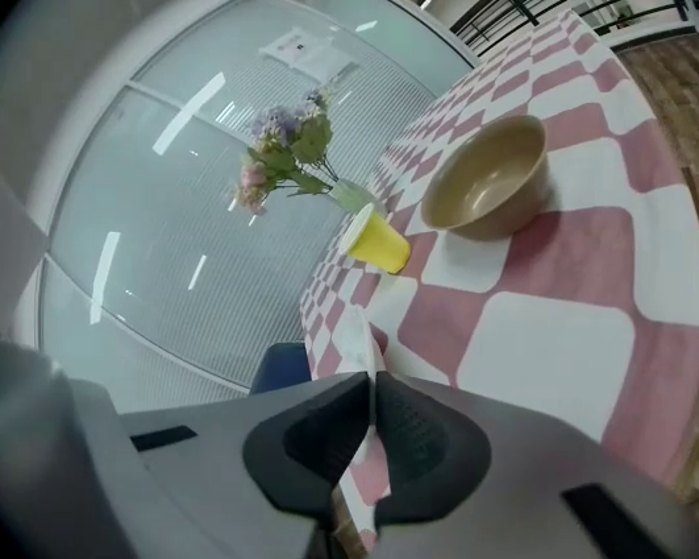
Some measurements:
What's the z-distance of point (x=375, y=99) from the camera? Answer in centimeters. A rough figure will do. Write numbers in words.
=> ninety-nine centimetres
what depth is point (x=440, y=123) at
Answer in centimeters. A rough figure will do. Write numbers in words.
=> forty-two centimetres
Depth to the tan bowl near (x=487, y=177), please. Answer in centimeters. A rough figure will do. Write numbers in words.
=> sixteen centimetres
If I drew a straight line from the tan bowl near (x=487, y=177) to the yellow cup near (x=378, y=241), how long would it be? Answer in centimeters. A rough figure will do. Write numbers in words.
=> fourteen centimetres
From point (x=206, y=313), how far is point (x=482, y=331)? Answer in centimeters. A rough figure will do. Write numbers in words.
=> one hundred fourteen centimetres
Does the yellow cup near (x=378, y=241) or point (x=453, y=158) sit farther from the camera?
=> the yellow cup near (x=378, y=241)
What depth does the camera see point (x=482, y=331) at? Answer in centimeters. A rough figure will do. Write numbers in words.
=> twelve centimetres
